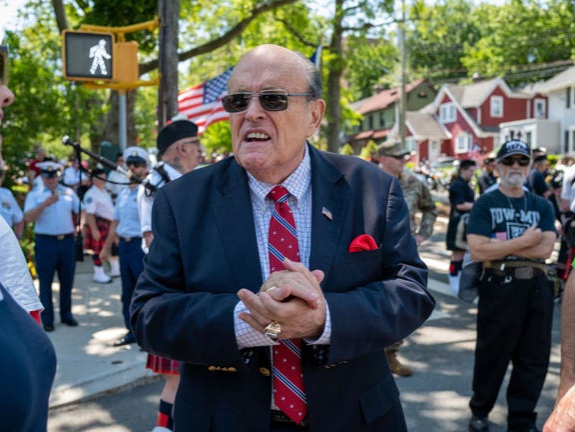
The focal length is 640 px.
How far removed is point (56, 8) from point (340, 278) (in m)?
12.9

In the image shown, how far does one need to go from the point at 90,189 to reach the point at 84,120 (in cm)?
1204

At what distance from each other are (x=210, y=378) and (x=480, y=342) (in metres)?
3.22

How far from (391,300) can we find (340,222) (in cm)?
34

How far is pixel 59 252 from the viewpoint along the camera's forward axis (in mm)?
7973

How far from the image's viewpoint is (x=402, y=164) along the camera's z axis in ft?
23.8

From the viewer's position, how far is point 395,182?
2.48 meters

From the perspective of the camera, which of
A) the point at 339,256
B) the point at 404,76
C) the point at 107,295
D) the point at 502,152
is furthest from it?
the point at 404,76

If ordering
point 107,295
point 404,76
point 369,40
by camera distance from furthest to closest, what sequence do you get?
point 404,76 > point 369,40 > point 107,295

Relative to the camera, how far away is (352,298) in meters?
2.12

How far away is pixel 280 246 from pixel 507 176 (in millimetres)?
3241

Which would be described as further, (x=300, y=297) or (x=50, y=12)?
(x=50, y=12)

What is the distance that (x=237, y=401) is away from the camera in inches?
86.8

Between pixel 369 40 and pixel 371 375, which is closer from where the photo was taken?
pixel 371 375

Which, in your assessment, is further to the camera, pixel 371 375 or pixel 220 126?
pixel 220 126

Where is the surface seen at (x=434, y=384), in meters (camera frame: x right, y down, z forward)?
(1.34, 1.53, 5.87)

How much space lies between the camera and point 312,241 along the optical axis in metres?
2.30

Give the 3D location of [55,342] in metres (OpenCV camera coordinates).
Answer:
(-2.57, 1.40, 7.02)

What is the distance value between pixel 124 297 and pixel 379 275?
17.6ft

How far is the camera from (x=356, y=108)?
7502 centimetres

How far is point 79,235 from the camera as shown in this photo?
7551 mm

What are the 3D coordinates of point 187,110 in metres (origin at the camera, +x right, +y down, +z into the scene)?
(-1.78, -1.87, 11.34)

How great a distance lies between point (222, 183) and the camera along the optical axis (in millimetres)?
2449
